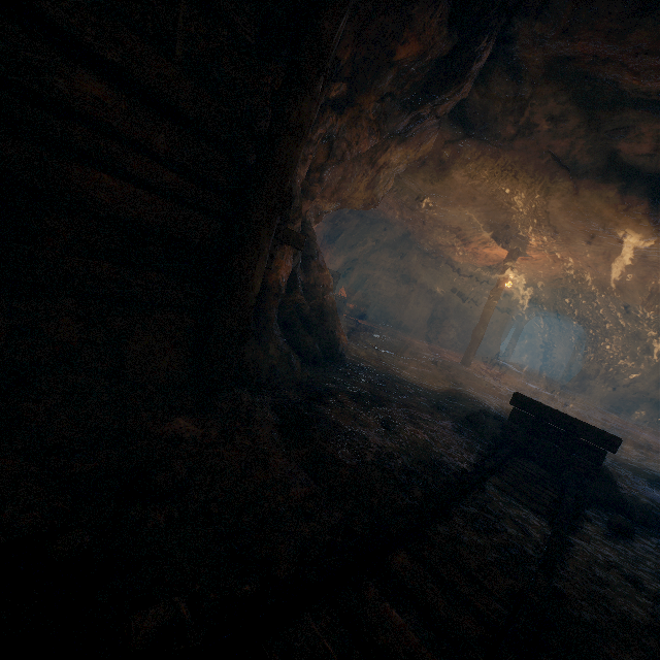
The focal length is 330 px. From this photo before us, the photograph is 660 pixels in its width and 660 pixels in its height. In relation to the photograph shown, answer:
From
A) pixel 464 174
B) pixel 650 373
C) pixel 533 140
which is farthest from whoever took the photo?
pixel 650 373

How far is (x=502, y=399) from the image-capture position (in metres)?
8.34

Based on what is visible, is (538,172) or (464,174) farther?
(464,174)

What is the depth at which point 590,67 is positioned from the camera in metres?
4.08

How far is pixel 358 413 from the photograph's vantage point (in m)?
3.63

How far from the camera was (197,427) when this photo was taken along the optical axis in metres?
2.54

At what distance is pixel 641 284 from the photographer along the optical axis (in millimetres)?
12445

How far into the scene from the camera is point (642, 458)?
24.4ft

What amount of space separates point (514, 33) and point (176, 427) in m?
5.75

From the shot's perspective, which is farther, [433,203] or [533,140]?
[433,203]

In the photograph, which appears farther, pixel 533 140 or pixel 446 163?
pixel 446 163

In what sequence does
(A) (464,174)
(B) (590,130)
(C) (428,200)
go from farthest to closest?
(C) (428,200) → (A) (464,174) → (B) (590,130)

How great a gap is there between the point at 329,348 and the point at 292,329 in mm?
880

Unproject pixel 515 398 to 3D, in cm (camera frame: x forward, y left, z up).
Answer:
(450, -252, -94)

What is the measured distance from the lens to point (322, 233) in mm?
17594

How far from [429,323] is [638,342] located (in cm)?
1166

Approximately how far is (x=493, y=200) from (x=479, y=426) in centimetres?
590

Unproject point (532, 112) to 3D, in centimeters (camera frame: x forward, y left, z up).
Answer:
(527, -324, 347)

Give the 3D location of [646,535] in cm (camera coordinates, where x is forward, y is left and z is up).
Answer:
(351, -337, -219)

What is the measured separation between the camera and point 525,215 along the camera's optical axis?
27.8 ft

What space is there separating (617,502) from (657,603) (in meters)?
2.04

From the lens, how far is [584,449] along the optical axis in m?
4.00

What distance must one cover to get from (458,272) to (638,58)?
50.2 feet
